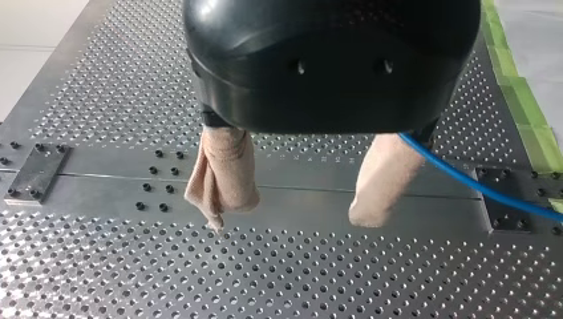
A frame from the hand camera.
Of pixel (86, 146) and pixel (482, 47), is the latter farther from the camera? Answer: yes
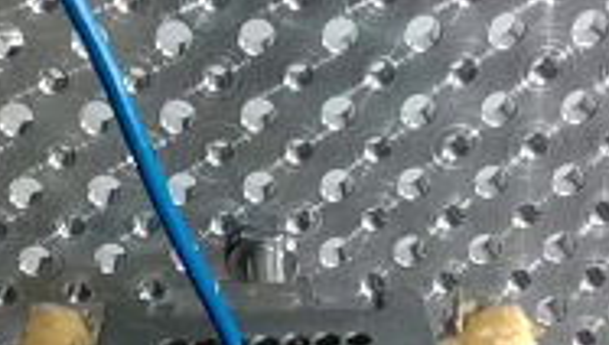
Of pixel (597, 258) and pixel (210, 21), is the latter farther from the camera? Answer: no
